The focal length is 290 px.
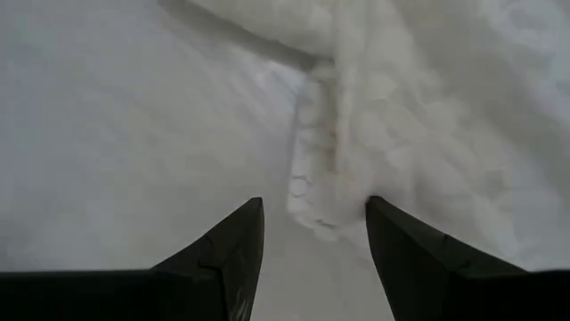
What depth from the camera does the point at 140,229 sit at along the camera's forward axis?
155 mm

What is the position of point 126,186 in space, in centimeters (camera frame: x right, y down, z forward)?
(-8.6, 1.3, 15.5)

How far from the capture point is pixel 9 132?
0.504 ft

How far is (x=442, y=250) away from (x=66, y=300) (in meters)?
0.070

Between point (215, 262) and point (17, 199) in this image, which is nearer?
point (215, 262)

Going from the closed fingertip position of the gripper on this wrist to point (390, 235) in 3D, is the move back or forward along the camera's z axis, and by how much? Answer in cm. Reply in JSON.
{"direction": "back", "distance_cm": 2.6}

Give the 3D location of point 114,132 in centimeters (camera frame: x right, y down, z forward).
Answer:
(-9.3, -1.6, 15.5)

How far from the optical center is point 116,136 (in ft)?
0.508

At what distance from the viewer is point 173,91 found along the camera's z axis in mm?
155

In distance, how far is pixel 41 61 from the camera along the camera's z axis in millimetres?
155

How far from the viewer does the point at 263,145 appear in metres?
0.156

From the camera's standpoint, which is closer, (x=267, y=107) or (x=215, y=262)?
(x=215, y=262)

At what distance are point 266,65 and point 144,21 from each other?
0.070m

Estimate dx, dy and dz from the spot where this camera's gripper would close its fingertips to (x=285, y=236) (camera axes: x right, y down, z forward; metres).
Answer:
(-0.011, 0.022, 0.046)

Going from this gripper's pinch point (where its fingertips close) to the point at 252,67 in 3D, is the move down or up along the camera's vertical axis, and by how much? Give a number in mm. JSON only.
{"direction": "up", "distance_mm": 70}

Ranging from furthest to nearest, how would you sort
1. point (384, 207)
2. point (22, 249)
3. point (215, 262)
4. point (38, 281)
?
point (22, 249)
point (384, 207)
point (215, 262)
point (38, 281)

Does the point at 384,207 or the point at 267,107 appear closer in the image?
the point at 384,207

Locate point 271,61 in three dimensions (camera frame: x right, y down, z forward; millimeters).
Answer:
(-8, -55, 157)

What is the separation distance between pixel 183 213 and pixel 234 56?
0.293 feet

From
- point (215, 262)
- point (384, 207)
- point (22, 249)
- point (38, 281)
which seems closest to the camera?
point (38, 281)

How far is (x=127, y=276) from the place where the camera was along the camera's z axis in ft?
0.117

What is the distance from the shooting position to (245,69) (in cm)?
15.7

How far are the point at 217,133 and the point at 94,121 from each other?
0.220 ft

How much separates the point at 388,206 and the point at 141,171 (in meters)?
0.128

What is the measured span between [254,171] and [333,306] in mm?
84

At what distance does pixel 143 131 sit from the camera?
155mm

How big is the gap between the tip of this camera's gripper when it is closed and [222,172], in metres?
0.066
